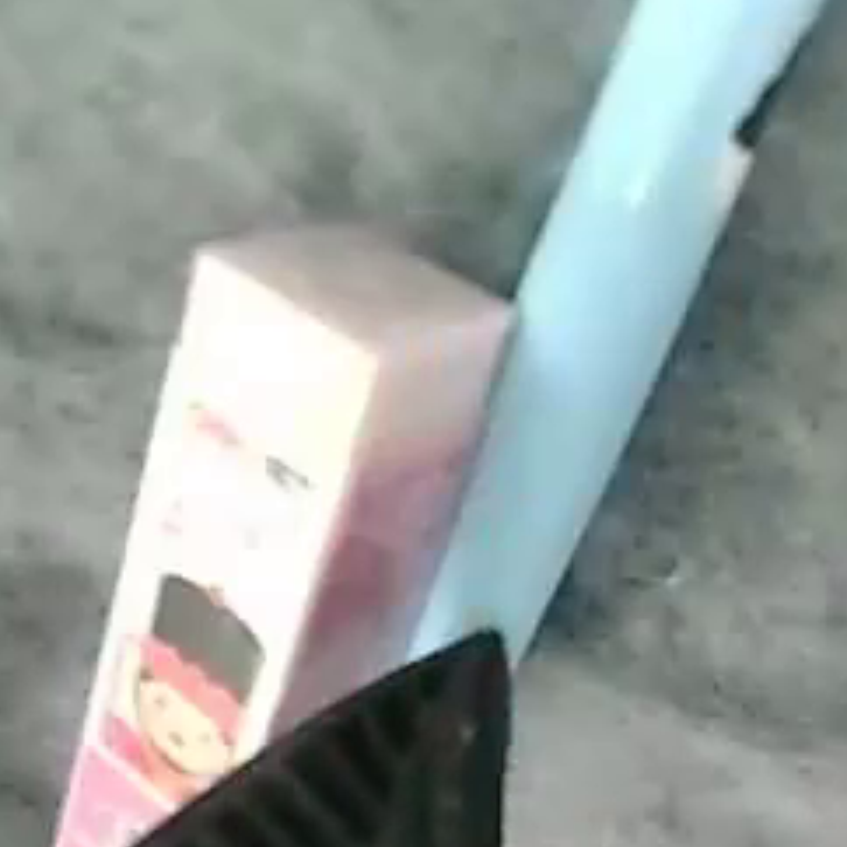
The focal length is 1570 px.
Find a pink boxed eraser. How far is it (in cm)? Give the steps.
Position in the image: (278, 547)
Opposite edges: (127, 544), (406, 611)
Apparent span = sqrt((406 - 127)^2 + (611 - 544)^2) = 287 px
Physical span ≈ 2.1 cm
Depth = focal length * physical span / apparent span = 1570 * 2.1 / 287 = 11.5 cm
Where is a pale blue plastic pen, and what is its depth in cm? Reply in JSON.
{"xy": [698, 89], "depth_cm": 10.1}
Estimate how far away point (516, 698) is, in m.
0.129
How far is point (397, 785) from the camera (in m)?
0.108
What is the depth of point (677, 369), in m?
0.114
